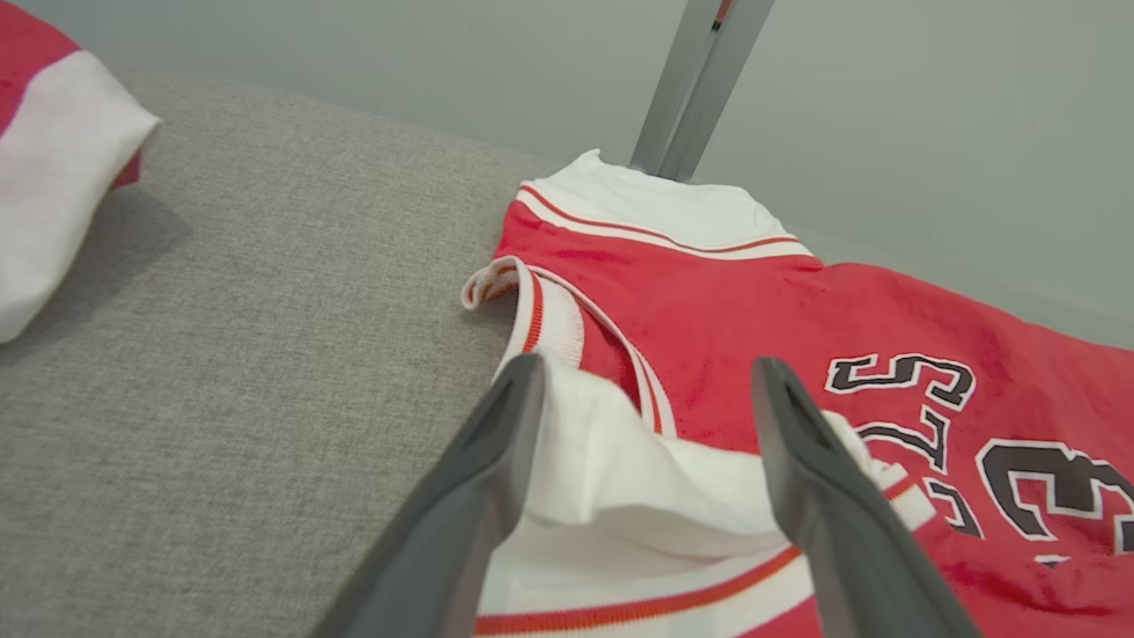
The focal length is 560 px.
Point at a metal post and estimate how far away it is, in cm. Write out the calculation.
Location: (711, 51)
Opposite edges: (675, 37), (742, 68)
Span in the image = √((742 − 675)² + (68 − 37)²) = 74 px
True span ≈ 7.6 cm
Depth = focal length × true span ÷ span in the image = 560 × 7.6 ÷ 74 = 57.5 cm
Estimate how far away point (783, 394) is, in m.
0.097
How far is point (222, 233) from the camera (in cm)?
18.8
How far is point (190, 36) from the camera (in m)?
0.494
